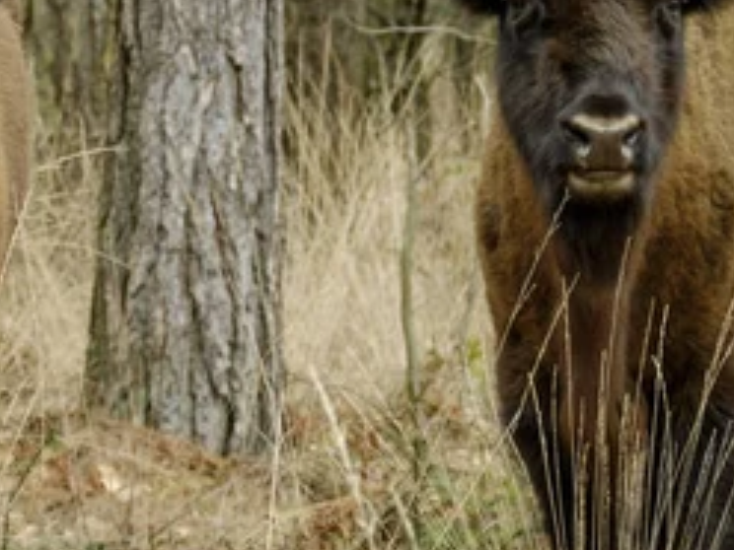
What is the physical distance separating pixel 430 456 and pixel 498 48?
1.12 metres

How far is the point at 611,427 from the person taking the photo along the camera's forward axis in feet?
37.3

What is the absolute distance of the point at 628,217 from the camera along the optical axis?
11068mm

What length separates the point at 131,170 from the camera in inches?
652

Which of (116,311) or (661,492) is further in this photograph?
(116,311)

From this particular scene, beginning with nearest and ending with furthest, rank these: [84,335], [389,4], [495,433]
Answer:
1. [495,433]
2. [84,335]
3. [389,4]

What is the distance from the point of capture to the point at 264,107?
654 inches

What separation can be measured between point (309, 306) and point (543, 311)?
8428 millimetres

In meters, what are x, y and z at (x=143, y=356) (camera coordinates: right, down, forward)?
(-0.81, 0.30, 16.66)

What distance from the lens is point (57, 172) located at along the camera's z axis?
22.2 metres

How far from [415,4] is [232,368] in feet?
56.2

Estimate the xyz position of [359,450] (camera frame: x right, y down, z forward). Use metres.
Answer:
(-0.03, 0.66, 17.35)

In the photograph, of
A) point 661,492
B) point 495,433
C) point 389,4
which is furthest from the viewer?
point 389,4

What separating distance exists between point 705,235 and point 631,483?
1.64m

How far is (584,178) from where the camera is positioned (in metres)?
10.9

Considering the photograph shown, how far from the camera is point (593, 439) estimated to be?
1139 cm

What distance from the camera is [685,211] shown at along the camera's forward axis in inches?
458

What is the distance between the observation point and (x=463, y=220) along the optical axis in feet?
75.2

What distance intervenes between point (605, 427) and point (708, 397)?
465mm

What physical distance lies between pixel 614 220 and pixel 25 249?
6.06 meters

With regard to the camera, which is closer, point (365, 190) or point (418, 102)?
point (365, 190)

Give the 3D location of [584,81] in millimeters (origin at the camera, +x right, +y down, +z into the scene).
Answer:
(523, -466, 11052)

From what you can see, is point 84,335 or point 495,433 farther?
point 84,335
